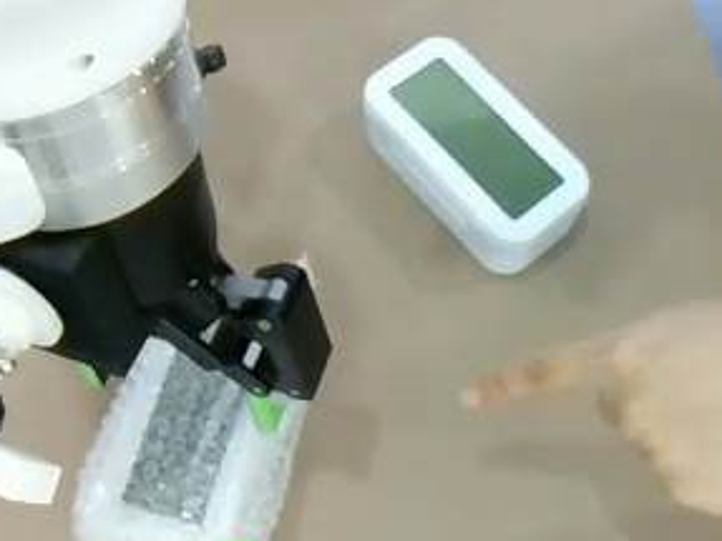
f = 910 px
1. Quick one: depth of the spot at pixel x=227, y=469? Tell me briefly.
The spot at pixel x=227, y=469 lies at roughly 430 mm from the camera.
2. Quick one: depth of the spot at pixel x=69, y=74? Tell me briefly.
The spot at pixel x=69, y=74 lies at roughly 245 mm from the camera.
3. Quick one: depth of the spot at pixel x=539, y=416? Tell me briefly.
The spot at pixel x=539, y=416 lies at roughly 495 mm from the camera.
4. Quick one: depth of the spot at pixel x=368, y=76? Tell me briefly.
The spot at pixel x=368, y=76 lies at roughly 581 mm from the camera.
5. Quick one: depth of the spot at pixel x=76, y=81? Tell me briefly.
The spot at pixel x=76, y=81 lies at roughly 248 mm from the camera.
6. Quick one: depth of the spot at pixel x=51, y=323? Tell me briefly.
The spot at pixel x=51, y=323 lies at roughly 298 mm from the camera.
